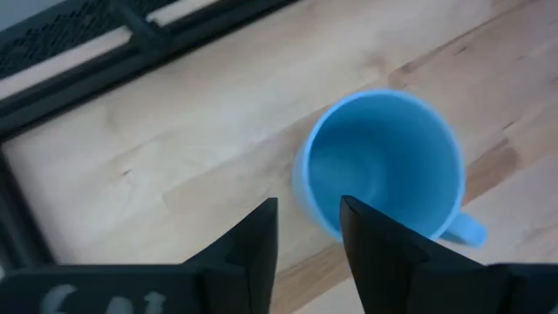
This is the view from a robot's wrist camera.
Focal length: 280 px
Input: In a coordinate system for this image where y increases upward, would the mug get a higher y value than the handle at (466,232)?
[A] yes
[B] no
Output: [A] yes
Input: If the mug were pushed sideways until it fit snugly against the handle, which way would it travel in the photo, right or left?
[A] right
[B] left
Output: [A] right
Input: To keep the mug from colliding with the handle, which sideways direction in the image should it not be moved, right or left?
[A] left
[B] right
Output: [B] right
